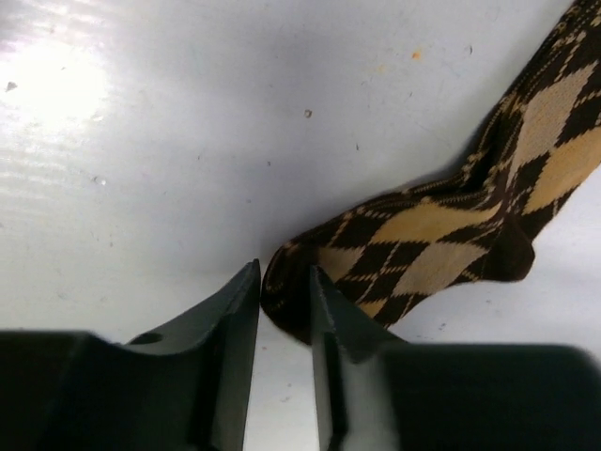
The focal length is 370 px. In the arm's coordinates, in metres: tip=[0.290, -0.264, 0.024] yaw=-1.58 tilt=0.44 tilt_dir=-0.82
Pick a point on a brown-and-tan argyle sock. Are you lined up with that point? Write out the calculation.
Brown-and-tan argyle sock: pixel (411, 243)
Going straight down, the gripper lands at: (282, 266)
Offset right in the picture: about 0.061 m
Offset up in the picture: about 0.000 m
Picture right, in the arm's axes = (cos(yaw), sin(yaw)) = (cos(-1.58), sin(-1.58)) = (-0.009, -1.000)
Picture up, in the arm's axes = (-sin(yaw), cos(yaw)) = (1.000, -0.009)
Move = offset right * picture right + offset up * picture up = 0.061 * (-0.009, -1.000) + 0.000 * (1.000, -0.009) = (-0.001, -0.061) m
Goal = tip + move = (0.290, -0.264) + (-0.001, -0.061) = (0.289, -0.325) m
Distance to move = sqrt((-0.001)^2 + (-0.061)^2) = 0.061 m
Lined up (within 0.02 m)? 0.061 >= 0.02, so no
